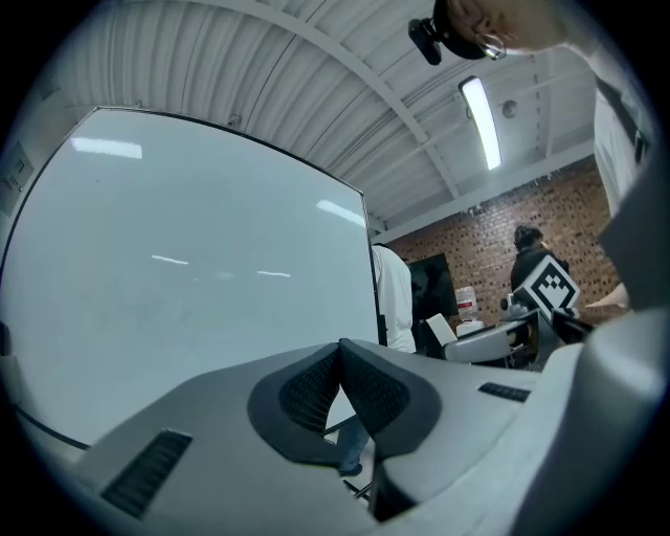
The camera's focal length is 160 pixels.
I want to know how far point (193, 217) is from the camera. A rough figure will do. Around 233 mm.
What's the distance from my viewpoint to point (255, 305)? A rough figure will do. Around 280 mm.
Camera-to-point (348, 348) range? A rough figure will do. Around 93 mm.
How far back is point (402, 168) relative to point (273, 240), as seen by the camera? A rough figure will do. Around 1279 mm.
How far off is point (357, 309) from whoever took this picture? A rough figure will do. Around 456 mm.
